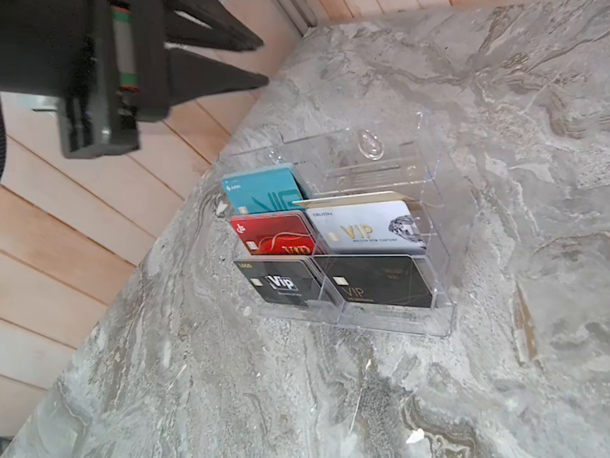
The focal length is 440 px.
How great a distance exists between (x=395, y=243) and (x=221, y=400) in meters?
0.21

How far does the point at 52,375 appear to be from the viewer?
0.69 m

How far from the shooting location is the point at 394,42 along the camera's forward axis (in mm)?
525

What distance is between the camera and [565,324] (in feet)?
0.79

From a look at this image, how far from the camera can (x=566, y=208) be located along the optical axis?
0.28m

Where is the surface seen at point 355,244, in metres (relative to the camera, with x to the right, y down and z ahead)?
(0.037, 0.010, 0.309)

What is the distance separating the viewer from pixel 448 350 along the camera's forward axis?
28.1cm

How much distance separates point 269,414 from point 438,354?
0.15 meters

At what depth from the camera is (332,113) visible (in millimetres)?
531

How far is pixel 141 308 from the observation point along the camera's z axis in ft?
1.88

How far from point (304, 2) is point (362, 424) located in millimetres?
631

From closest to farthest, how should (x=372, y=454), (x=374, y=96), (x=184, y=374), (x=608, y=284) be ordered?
(x=608, y=284) → (x=372, y=454) → (x=184, y=374) → (x=374, y=96)

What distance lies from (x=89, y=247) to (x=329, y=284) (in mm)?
458

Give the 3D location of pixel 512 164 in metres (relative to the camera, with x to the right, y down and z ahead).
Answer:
(0.162, -0.047, 0.324)

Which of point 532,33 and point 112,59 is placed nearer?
point 112,59

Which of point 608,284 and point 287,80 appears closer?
point 608,284

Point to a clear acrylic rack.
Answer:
(378, 322)

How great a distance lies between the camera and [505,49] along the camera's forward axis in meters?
0.40
